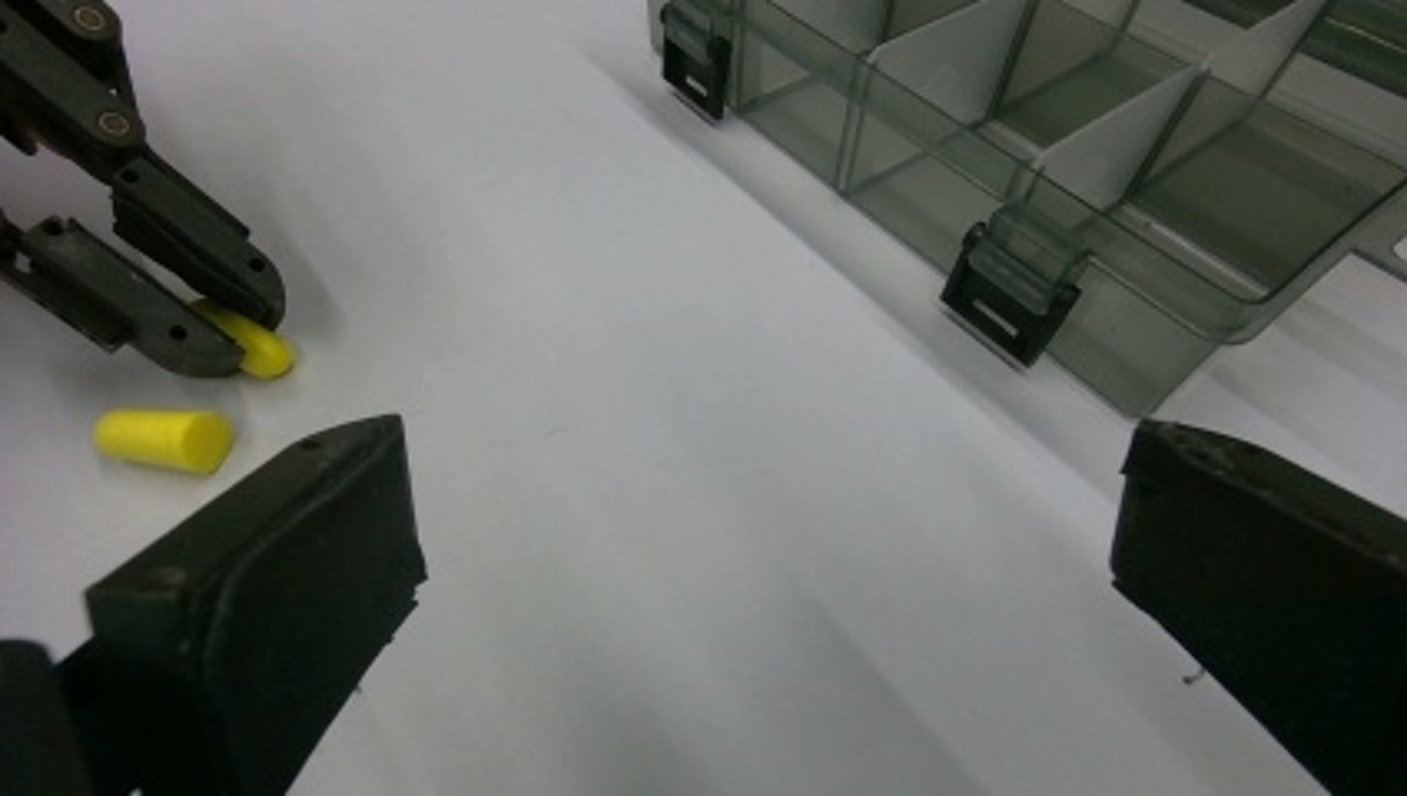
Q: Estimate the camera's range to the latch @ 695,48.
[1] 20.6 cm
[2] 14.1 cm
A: [1] 20.6 cm
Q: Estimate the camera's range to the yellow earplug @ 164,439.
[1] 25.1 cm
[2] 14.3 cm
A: [2] 14.3 cm
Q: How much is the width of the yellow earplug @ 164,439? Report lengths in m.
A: 0.011 m
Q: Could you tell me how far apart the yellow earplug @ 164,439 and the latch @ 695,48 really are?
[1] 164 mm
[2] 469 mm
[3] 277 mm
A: [1] 164 mm
